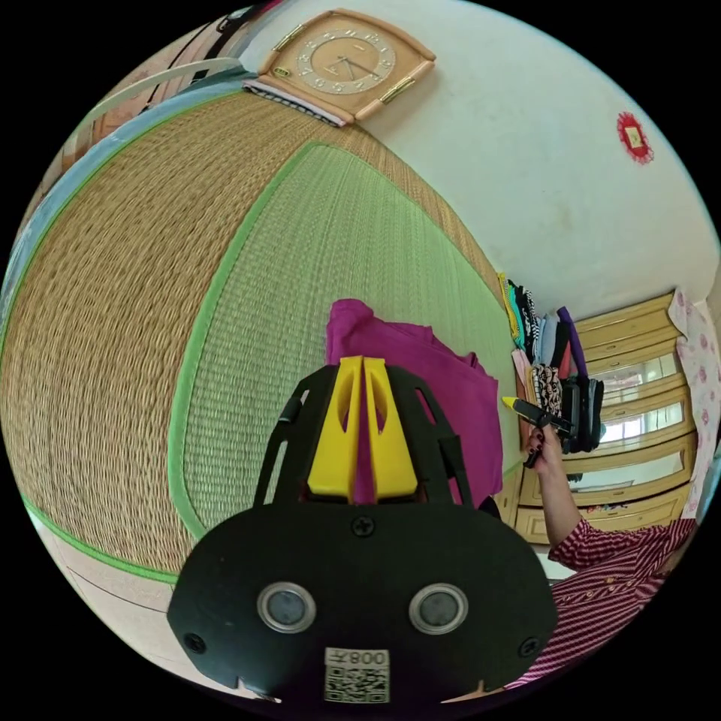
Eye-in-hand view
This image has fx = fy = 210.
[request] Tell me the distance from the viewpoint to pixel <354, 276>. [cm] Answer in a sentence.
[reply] From the lens, pixel <354, 276> is about 31.3 cm away.
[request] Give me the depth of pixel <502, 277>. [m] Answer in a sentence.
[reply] Relative to the camera, pixel <502, 277> sits at a depth of 1.083 m.
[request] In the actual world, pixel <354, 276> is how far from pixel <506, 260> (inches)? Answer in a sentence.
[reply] The Euclidean distance from pixel <354, 276> to pixel <506, 260> measures 48.2 in.
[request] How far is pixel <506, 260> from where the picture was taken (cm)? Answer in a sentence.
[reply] Measured from the camera, pixel <506, 260> is 100.1 cm away.
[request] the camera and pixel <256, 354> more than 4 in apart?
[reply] Yes.
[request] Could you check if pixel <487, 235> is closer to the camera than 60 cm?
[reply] No.
